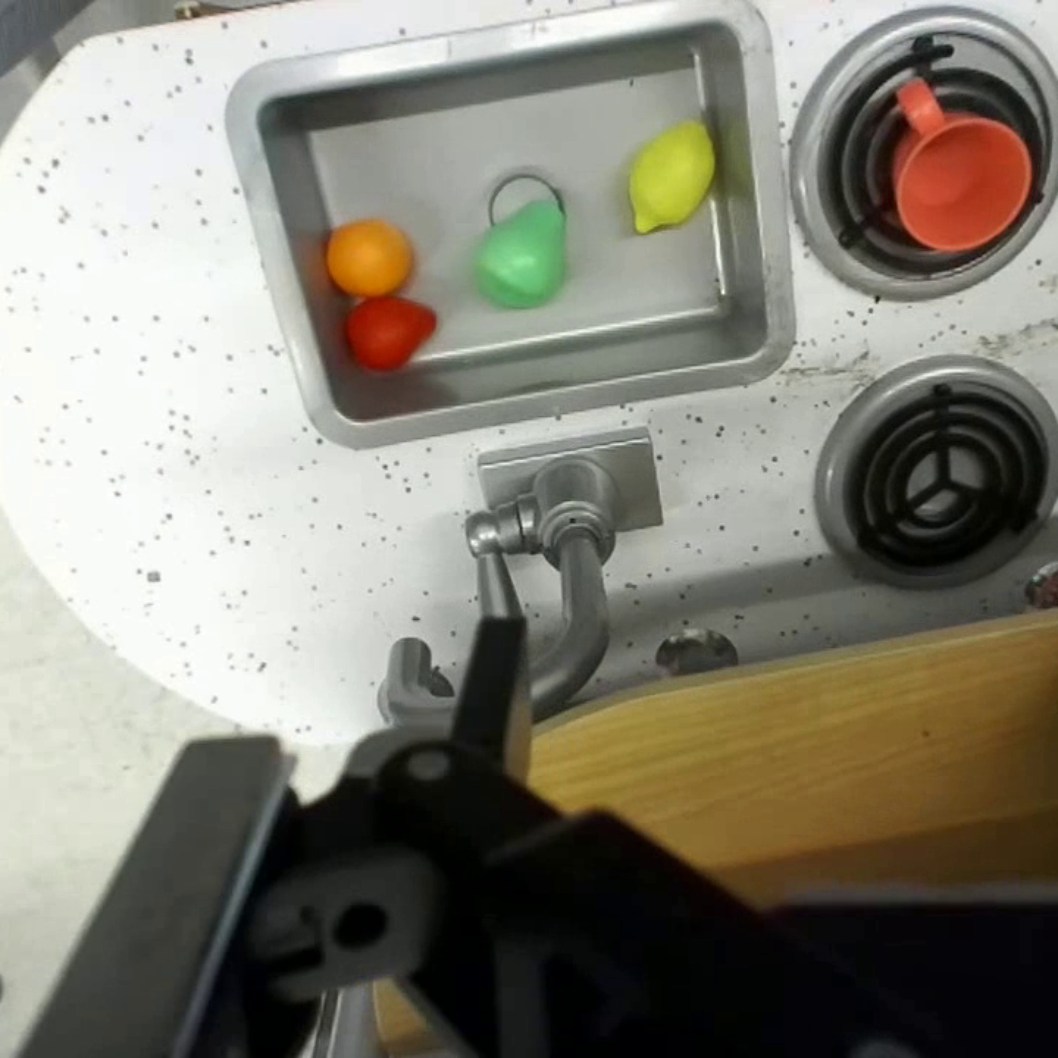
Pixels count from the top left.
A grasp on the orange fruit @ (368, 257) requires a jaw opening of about 1.7 in.
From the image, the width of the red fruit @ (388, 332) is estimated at 1.7 in.
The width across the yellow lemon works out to 1.7 in.
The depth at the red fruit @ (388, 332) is 21.6 in.
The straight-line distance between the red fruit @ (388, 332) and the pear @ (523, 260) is 3.1 in.
